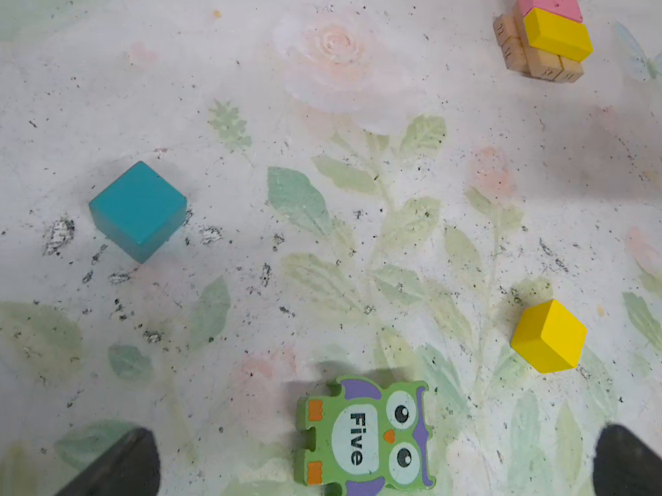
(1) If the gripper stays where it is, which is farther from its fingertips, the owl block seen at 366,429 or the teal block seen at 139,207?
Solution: teal block
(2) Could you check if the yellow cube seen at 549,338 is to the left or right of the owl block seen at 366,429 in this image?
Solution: right
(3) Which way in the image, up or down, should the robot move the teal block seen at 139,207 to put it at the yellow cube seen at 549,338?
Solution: down
